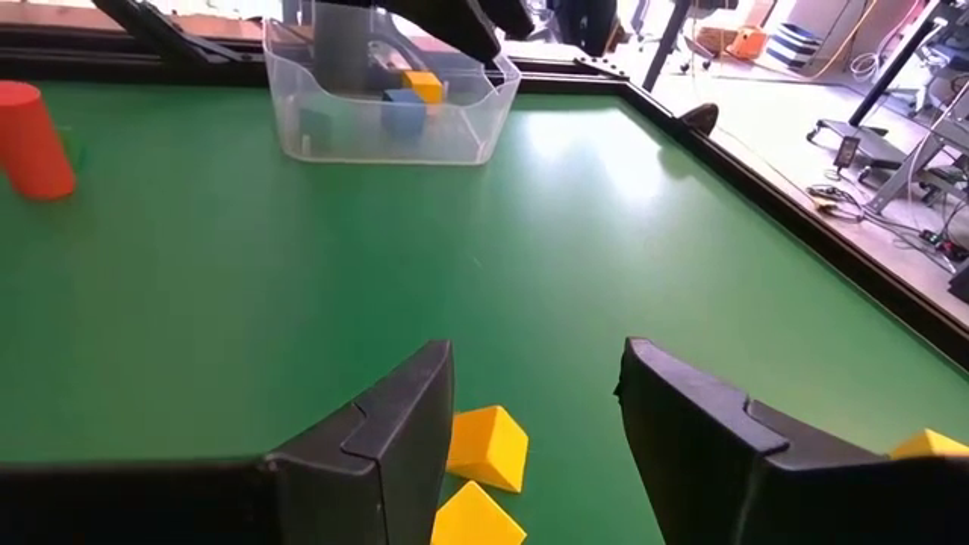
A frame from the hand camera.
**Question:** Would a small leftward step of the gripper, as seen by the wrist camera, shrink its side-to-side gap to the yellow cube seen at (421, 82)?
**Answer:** Yes.

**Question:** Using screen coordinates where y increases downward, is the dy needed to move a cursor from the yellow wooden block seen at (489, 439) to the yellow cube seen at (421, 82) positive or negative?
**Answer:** Negative.

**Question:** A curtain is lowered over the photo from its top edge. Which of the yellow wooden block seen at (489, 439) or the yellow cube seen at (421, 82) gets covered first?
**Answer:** The yellow cube.

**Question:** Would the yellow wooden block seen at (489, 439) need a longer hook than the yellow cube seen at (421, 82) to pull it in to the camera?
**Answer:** No.

